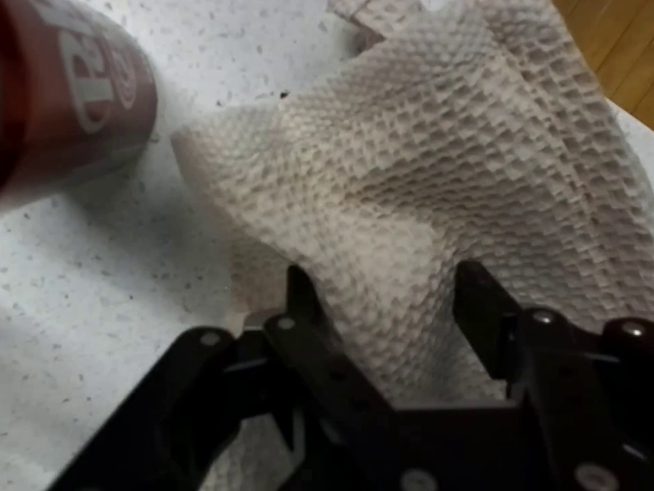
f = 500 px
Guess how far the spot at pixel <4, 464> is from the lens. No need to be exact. Approx. 8 inches
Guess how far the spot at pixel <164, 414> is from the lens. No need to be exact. Approx. 4 inches
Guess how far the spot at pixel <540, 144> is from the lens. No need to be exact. Approx. 6 inches
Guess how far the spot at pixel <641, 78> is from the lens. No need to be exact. Approx. 42 inches
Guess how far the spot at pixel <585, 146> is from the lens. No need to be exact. Approx. 6 inches
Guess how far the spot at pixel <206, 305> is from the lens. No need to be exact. Approx. 8 inches
